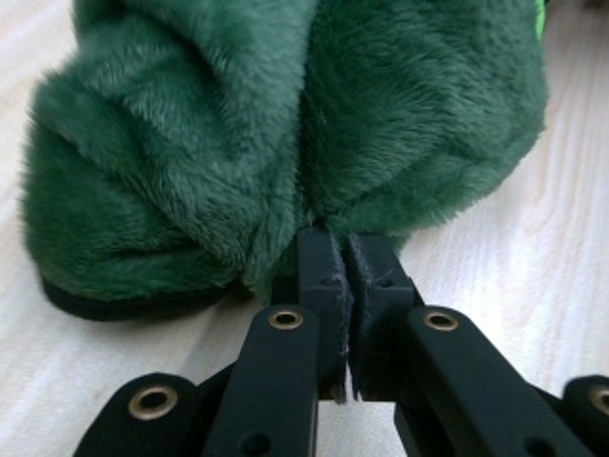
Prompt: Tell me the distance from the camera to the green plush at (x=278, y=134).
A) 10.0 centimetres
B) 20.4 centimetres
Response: A

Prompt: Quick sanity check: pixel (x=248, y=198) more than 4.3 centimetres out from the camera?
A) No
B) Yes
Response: B

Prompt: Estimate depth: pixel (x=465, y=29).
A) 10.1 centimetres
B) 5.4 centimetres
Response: A

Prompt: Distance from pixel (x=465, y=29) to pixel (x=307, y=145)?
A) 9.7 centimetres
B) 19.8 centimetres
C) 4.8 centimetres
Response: C

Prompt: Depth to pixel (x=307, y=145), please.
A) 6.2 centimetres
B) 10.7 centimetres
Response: B

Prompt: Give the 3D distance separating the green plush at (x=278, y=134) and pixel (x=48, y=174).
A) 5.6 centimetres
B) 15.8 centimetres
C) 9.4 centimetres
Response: A

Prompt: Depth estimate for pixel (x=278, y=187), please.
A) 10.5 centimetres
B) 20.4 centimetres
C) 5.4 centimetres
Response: A

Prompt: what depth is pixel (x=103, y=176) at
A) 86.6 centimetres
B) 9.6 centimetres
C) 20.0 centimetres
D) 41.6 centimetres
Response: B

